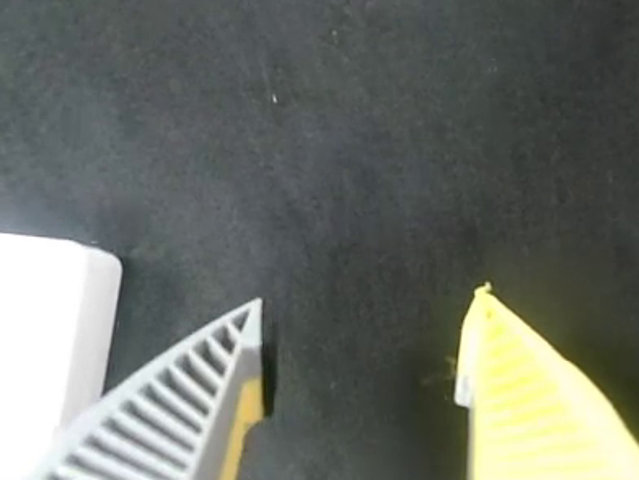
Input: Please report the distance between the lens and the spot at [424, 54].
Output: approx. 160 millimeters
Input: I'd like to know the distance between the spot at [607, 167] and the spot at [362, 131].
Output: approx. 50 millimeters
Input: What's the length of the vector from the spot at [80, 399] to the spot at [61, 4]?
Output: approx. 93 millimeters
Input: Is the spot at [61, 4] nearer to the point the photo was taken from than the spot at [607, 167]? Return a boolean.
Output: false
Input: i need the depth for the spot at [387, 190]
Output: approx. 156 millimeters
Input: Along the viewing direction, how far away is the spot at [362, 131]?
Output: approx. 159 millimeters
Input: What is the true 3D distance from the spot at [424, 54] to the spot at [493, 146]?
Output: approx. 25 millimeters
